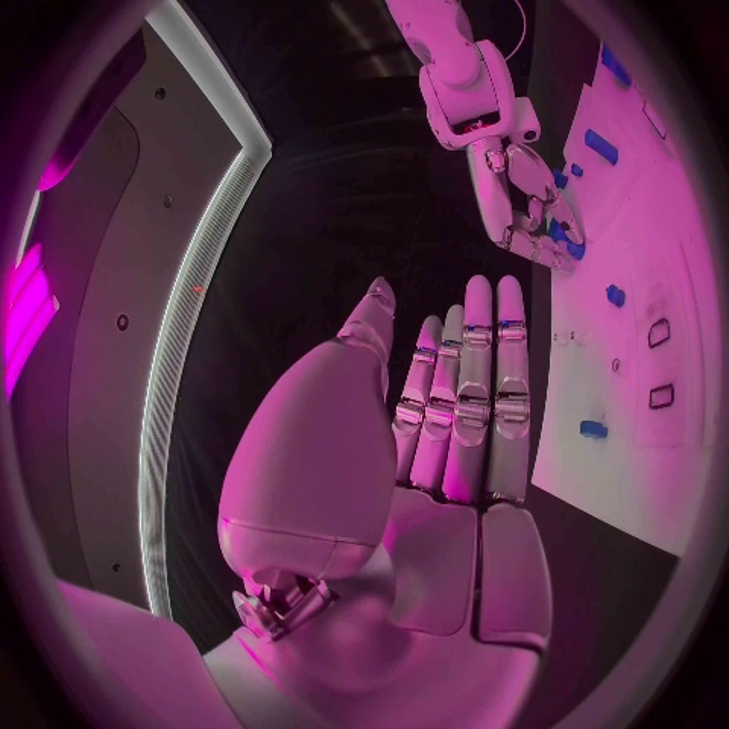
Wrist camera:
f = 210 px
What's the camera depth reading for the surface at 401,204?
71.0cm.
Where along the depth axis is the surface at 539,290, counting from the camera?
25.8cm.
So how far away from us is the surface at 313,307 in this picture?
73.7cm.
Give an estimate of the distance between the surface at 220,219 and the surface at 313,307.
113.5cm.
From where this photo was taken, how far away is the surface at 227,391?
80.3cm.
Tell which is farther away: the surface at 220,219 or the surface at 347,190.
The surface at 220,219.
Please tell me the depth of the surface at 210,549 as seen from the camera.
64.4cm.
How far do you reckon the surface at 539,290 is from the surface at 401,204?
62.5cm.
